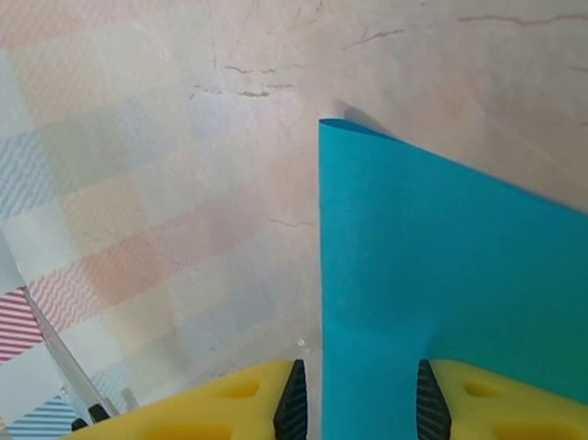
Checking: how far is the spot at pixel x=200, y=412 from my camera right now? 7.5 centimetres
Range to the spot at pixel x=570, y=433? 6.6 centimetres
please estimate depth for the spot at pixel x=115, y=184 20.1 centimetres
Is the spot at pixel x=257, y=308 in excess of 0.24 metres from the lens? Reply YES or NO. NO
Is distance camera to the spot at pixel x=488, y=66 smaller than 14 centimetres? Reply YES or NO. YES
